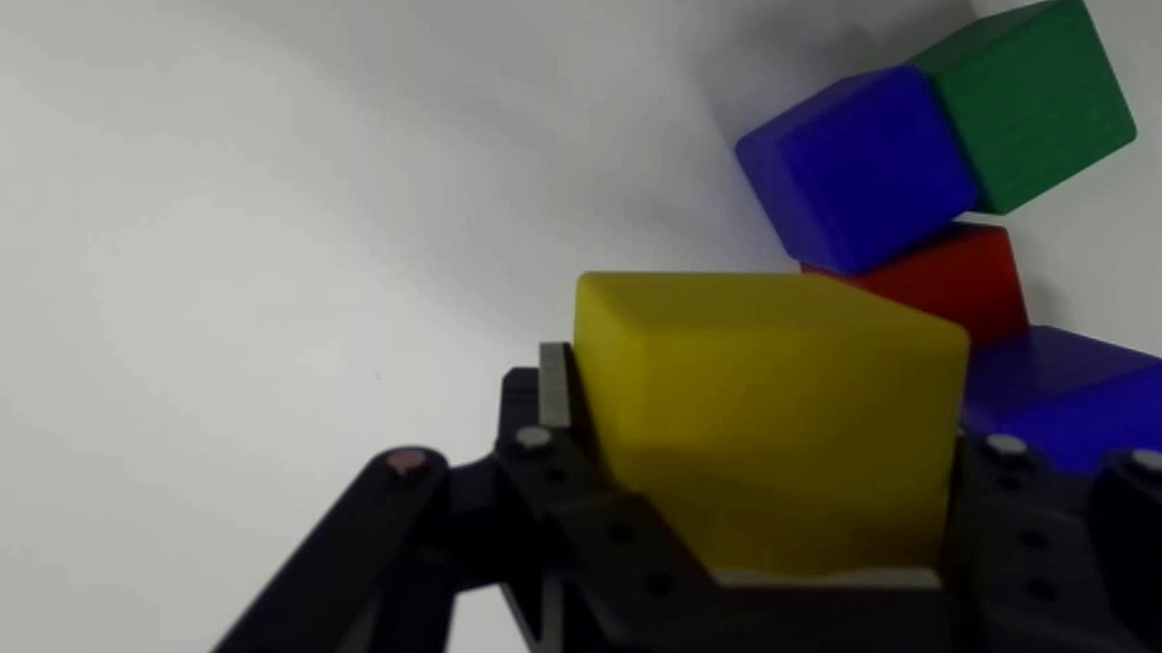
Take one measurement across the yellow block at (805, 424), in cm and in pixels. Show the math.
Real size ≈ 5.4 cm
Opposite edges: (591, 412), (955, 434)
Apparent size = √((955 - 591)² + (434 - 412)²) = 365 px
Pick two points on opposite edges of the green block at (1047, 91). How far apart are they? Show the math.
Real size ≈ 5.1 cm
Opposite edges: (956, 132), (1109, 64)
Apparent size = √((1109 - 956)² + (132 - 64)²) = 167 px
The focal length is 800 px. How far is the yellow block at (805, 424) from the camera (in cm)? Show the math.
Distance from the camera = focal length · real size / apparent size = 800 · 5.4 / 365 = 11.8 cm
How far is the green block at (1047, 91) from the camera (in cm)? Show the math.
Distance from the camera = focal length · real size / apparent size = 800 · 5.1 / 167 = 24.4 cm
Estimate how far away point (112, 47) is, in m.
0.268
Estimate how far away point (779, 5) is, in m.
0.282
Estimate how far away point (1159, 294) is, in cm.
30.9
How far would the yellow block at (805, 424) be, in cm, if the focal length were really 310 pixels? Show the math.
Distance from the camera = focal length · real size / apparent size = 310 · 5.4 / 365 = 4.6 cm
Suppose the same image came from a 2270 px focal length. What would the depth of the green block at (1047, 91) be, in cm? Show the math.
Distance from the camera = focal length · real size / apparent size = 2270 · 5.1 / 167 = 69.3 cm
